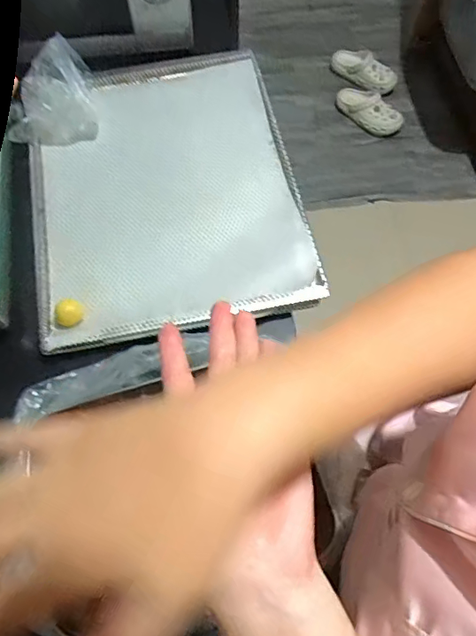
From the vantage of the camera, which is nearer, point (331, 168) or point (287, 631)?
point (287, 631)

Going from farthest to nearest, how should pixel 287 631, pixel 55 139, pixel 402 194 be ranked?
pixel 402 194 → pixel 55 139 → pixel 287 631

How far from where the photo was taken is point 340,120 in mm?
1780

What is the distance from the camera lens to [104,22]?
26.10 inches

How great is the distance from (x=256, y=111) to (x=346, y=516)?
51.8cm

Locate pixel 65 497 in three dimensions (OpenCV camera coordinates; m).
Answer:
(-0.071, 0.073, 0.202)

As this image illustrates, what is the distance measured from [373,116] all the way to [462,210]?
456 millimetres

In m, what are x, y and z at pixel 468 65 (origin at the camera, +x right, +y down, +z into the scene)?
(0.664, -0.725, 1.423)

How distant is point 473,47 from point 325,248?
69.6 cm

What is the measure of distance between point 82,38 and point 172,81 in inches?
5.17

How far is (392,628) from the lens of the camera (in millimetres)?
214

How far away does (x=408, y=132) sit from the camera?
5.586ft

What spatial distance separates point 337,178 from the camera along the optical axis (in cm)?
168.5

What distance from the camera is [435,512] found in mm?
228

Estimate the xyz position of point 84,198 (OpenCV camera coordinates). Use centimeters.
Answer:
(-19.1, -14.8, 61.5)

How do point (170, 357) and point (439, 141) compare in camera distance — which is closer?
point (170, 357)

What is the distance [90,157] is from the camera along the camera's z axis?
648mm

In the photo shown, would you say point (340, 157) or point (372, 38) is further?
point (372, 38)

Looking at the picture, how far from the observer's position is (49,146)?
0.644 m

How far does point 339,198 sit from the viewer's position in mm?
1635

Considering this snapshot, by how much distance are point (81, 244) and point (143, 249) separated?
73 millimetres

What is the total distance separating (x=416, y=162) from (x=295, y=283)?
134.9cm

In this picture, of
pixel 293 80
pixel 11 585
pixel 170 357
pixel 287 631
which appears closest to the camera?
pixel 11 585
